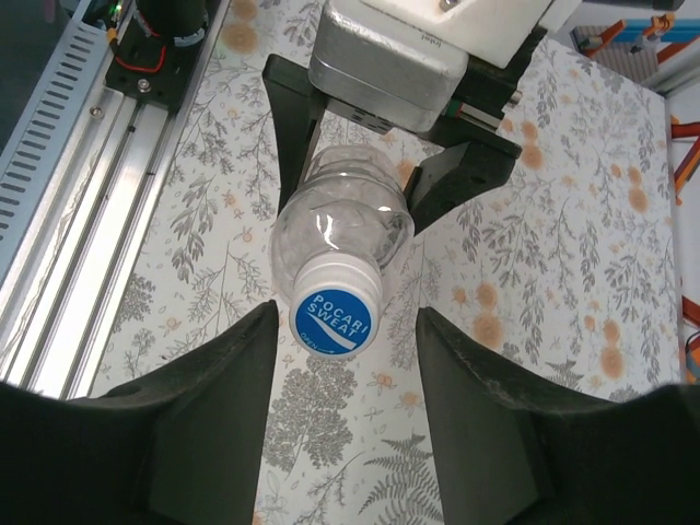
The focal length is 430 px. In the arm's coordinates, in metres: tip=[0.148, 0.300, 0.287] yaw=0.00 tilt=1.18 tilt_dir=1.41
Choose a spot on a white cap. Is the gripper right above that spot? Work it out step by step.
White cap: at (336, 300)
Going straight down, the gripper lands at: (347, 316)
Error right in the picture ~ -0.010 m
Error up in the picture ~ 0.002 m
Picture right, in the arm's axes = (cos(yaw), sin(yaw)) = (cos(0.00), sin(0.00)) = (1.000, 0.000)
Picture up, in the arm's axes = (-sin(yaw), cos(yaw)) = (0.000, 1.000)
Move = error right * picture right + error up * picture up = -0.010 * (1.000, 0.000) + 0.002 * (0.000, 1.000) = (-0.010, 0.002) m
New position = tip + move = (0.148, 0.300) + (-0.010, 0.002) = (0.138, 0.302) m
Length of the move = sqrt((-0.010)**2 + 0.002**2) = 0.010 m
Lined up (within 0.02 m)? 0.010 < 0.02, so yes
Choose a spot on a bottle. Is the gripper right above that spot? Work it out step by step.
Bottle: at (343, 230)
Going straight down, the gripper lands at: (347, 316)
Error right in the picture ~ -0.001 m
Error up in the picture ~ 0.032 m
Picture right, in the arm's axes = (cos(yaw), sin(yaw)) = (cos(0.00), sin(0.00)) = (1.000, 0.000)
Picture up, in the arm's axes = (-sin(yaw), cos(yaw)) = (0.000, 1.000)
Move = error right * picture right + error up * picture up = -0.001 * (1.000, 0.000) + 0.032 * (0.000, 1.000) = (-0.001, 0.032) m
New position = tip + move = (0.148, 0.300) + (-0.001, 0.032) = (0.147, 0.332) m
Length of the move = sqrt((-0.001)**2 + 0.032**2) = 0.032 m
Lined up (within 0.02 m)? 0.032 >= 0.02, so no
